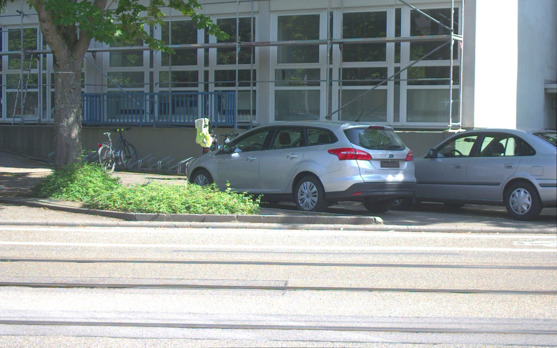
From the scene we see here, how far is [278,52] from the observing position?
84.3 ft

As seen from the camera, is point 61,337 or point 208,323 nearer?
point 61,337

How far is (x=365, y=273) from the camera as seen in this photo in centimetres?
955

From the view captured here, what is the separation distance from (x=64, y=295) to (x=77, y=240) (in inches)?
157

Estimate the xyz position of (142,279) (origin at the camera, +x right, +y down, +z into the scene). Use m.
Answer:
(-1.24, 1.00, 9.16)

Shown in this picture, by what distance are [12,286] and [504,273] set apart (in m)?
4.66

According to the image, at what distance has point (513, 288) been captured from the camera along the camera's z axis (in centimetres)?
885

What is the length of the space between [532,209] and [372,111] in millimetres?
10923

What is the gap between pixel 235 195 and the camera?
14837 mm

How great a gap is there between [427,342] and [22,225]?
28.6 feet

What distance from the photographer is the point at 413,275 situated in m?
9.50

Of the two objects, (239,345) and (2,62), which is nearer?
(239,345)

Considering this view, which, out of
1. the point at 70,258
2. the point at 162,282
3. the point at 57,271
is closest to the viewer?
the point at 162,282

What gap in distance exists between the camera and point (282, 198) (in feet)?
52.1

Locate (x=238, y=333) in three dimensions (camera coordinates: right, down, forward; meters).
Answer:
(-0.27, 1.13, 6.92)

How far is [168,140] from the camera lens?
25.4m

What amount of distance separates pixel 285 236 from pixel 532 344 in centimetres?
703

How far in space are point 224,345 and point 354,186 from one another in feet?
27.5

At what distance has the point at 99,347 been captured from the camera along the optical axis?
20.8ft

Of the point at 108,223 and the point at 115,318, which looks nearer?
the point at 115,318

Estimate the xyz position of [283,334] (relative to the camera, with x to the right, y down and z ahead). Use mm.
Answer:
(50, 1118, 6801)

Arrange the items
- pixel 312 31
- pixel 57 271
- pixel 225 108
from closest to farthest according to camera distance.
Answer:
pixel 57 271
pixel 225 108
pixel 312 31

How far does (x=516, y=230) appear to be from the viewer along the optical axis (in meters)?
14.1
